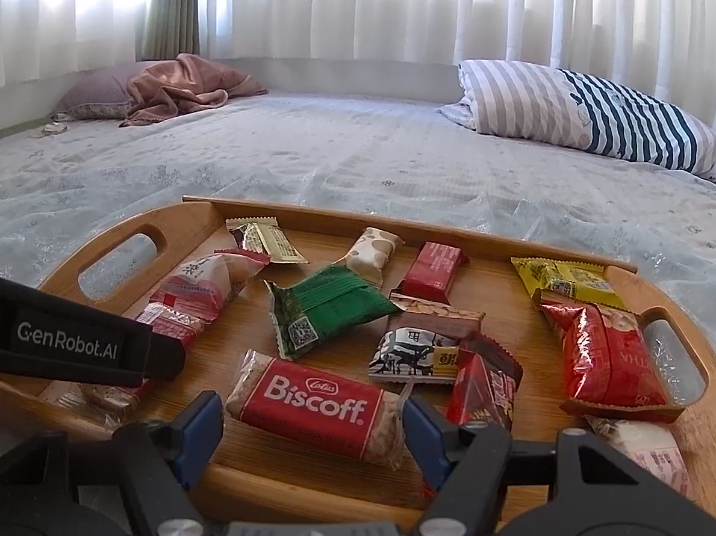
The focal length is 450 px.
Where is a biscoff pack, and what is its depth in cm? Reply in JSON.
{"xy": [318, 398], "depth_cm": 14.4}
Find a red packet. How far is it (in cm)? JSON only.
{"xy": [487, 386], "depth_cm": 16.5}
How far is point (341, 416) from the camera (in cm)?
14.0
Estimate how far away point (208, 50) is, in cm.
149.9
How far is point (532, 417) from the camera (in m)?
0.18
